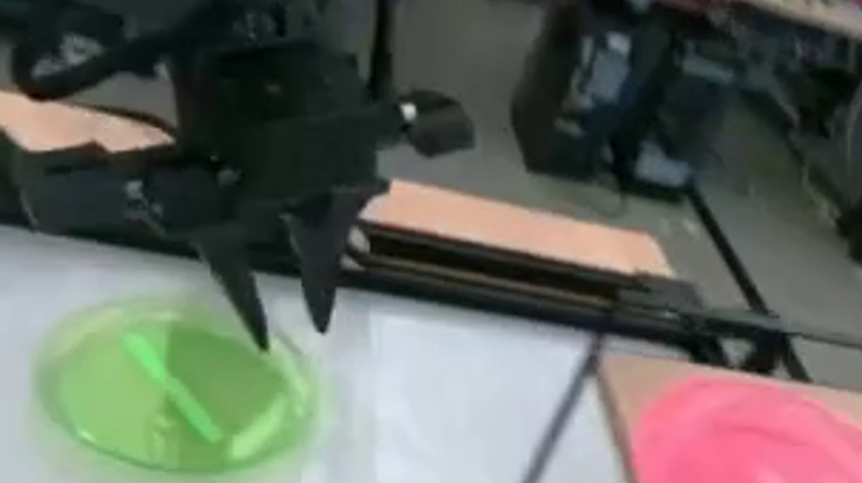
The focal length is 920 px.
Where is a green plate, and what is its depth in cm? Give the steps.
Location: (166, 393)
Edge pixels: (38, 387), (314, 387)
Span in pixels = 314 - 38 = 276 px
True span ≈ 15.0 cm
Depth = focal length × true span / span in pixels = 920 × 15.0 / 276 = 50.0 cm
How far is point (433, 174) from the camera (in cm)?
256.9
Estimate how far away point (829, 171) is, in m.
3.474
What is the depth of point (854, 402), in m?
0.487
